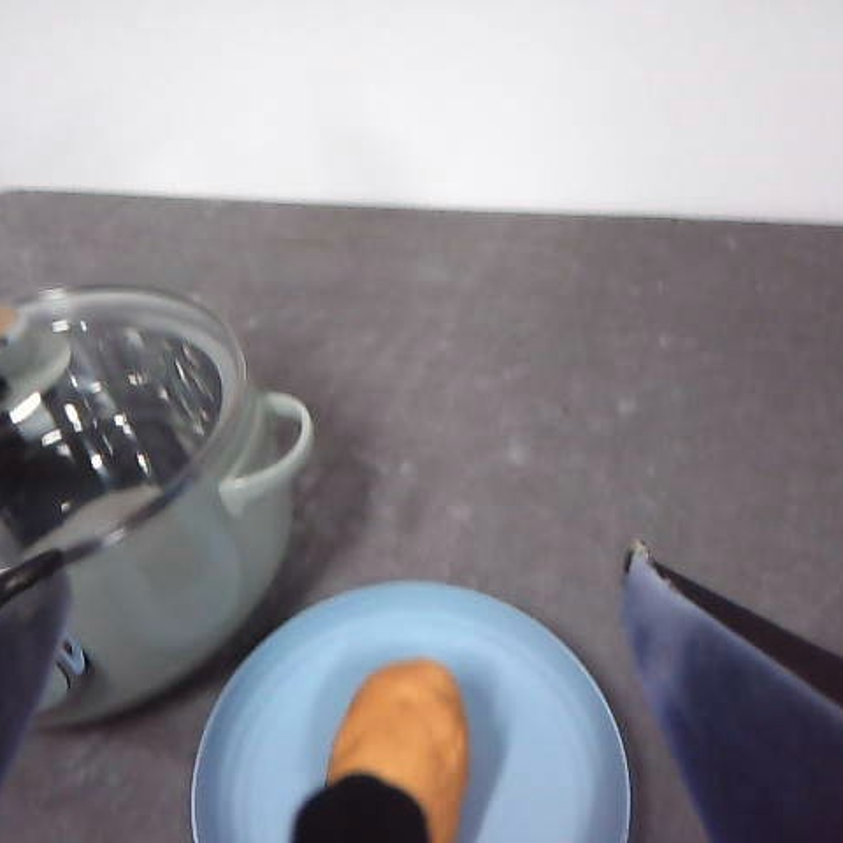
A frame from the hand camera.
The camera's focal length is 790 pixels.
on the wrist cam picture how far up or down is the potato at pixel (401,736) from where the fingers aim
Use cm.
down by 18 cm
How far do the fingertips need to slide left or right to match up with the potato at pixel (401,736)? Use cm.
right by 2 cm
What depth does the camera see the potato at pixel (401,736) at? Use cm.
about 34 cm
